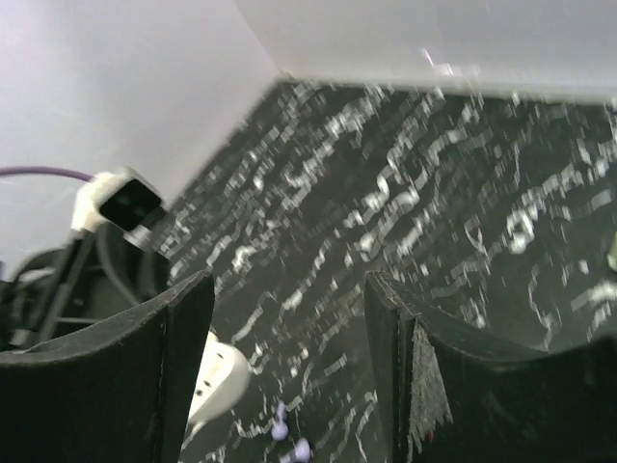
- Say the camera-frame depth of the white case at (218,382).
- 8.3 inches
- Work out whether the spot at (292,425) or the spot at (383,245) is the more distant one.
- the spot at (383,245)
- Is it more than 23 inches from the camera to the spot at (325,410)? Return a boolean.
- false
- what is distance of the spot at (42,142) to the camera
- 22.9 inches
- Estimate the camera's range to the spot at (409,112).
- 21.3 inches
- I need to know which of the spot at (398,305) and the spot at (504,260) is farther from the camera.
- the spot at (504,260)
